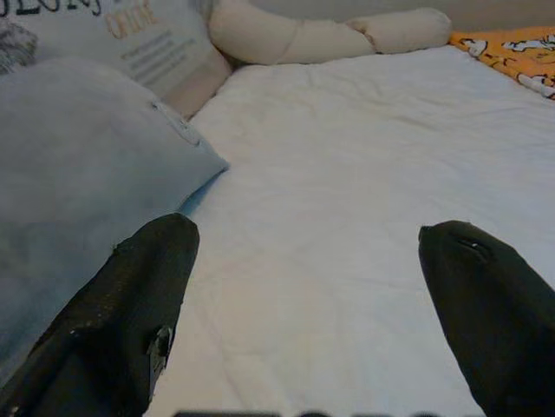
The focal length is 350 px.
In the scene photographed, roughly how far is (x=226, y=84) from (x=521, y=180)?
2.583 ft

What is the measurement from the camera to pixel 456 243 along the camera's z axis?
0.273 ft

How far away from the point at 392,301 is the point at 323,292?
6.6 centimetres

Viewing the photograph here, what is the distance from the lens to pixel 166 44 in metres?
0.811

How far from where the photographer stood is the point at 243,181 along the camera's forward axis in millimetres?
544

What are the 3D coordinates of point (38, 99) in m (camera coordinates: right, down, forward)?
(-0.234, -0.106, 0.336)

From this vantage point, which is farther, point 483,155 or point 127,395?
point 483,155

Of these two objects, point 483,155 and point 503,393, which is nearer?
point 503,393

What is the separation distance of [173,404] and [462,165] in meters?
0.481

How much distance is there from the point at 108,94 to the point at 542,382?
0.447 meters

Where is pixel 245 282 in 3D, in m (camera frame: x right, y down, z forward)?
(-0.039, 0.075, 0.367)

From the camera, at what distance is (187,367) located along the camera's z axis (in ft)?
0.983

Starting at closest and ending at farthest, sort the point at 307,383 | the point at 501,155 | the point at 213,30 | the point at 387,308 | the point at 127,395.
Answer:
the point at 127,395, the point at 307,383, the point at 387,308, the point at 501,155, the point at 213,30

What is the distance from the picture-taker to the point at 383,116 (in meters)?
0.703

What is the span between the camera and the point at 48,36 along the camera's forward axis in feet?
1.676

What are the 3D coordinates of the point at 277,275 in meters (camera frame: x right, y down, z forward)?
(-0.006, 0.069, 0.372)

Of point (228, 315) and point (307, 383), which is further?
point (228, 315)

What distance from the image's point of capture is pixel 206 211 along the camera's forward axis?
0.481 metres

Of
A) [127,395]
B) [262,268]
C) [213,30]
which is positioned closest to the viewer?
[127,395]

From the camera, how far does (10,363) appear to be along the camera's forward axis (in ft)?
0.801

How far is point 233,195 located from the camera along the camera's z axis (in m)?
0.511

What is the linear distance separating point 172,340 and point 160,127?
1.305 feet

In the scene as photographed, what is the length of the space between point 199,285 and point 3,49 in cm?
38.8
